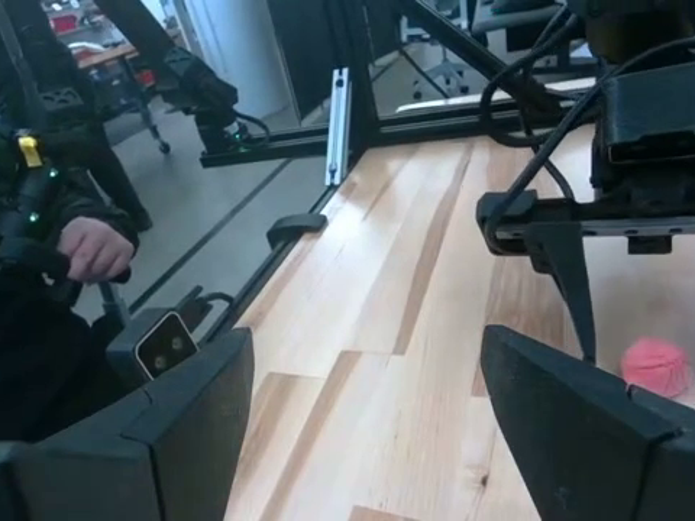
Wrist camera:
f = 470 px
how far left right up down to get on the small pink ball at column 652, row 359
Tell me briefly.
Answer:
Approximately 14.8 cm to the right and 6.7 cm down.
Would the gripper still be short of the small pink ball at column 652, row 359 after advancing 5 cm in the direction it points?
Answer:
Yes
